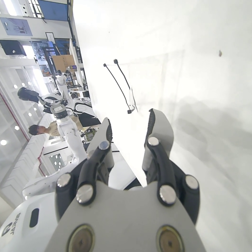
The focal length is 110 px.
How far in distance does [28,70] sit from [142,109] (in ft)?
21.576

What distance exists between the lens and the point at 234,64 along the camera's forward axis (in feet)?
0.230

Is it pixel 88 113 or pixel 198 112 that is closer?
pixel 198 112

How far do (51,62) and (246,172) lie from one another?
2894 millimetres

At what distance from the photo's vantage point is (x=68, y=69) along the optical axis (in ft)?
4.923

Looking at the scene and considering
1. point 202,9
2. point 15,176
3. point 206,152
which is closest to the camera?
point 202,9

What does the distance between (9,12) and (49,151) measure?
17.757ft

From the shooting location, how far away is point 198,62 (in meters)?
0.090

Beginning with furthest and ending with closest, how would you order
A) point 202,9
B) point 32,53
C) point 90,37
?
point 32,53 > point 90,37 > point 202,9

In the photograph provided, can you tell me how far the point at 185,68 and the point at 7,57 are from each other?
6825 millimetres

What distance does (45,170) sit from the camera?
16.986ft

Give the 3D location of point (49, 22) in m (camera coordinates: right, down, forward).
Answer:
(-2.909, -3.957, 3.943)

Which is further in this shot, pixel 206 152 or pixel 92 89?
pixel 92 89

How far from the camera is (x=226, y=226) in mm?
107

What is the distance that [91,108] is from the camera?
80.88 inches

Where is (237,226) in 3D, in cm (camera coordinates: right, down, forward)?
(10.2, 9.1, 9.7)

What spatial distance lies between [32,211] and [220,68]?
0.713m

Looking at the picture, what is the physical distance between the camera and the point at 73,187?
0.069 metres

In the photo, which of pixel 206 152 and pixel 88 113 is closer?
pixel 206 152

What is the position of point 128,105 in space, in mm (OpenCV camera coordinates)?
(9, -47, 239)

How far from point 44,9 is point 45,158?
5.725 meters

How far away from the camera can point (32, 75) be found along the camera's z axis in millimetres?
4764

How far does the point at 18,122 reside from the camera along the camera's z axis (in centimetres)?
457.7
